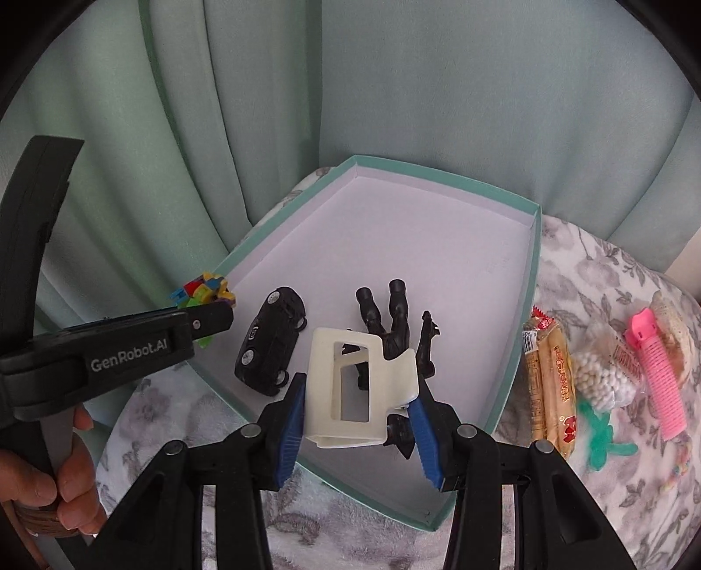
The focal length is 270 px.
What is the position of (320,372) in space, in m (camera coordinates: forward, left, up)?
(0.112, 0.014, -0.027)

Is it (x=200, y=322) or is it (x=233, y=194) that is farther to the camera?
(x=233, y=194)

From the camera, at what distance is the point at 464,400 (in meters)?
0.153

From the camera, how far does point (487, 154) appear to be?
223 millimetres

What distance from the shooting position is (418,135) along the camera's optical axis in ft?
0.789

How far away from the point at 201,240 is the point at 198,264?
0.078 ft

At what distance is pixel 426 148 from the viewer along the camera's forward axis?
25.1 cm

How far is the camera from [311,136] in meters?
0.317

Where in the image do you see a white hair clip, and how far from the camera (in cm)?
(359, 387), 16.1 cm

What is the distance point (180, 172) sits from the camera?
0.578 feet

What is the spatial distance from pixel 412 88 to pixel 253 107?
0.157 m

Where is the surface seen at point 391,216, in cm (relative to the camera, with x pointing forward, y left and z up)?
(26.2, -3.8, 9.4)

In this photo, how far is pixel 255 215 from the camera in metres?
0.286

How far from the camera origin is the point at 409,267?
0.220 meters

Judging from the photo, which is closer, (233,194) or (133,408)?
(133,408)

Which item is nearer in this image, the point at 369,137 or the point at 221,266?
the point at 221,266

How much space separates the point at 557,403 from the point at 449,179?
9.59 inches

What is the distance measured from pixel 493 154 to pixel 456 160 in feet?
0.140
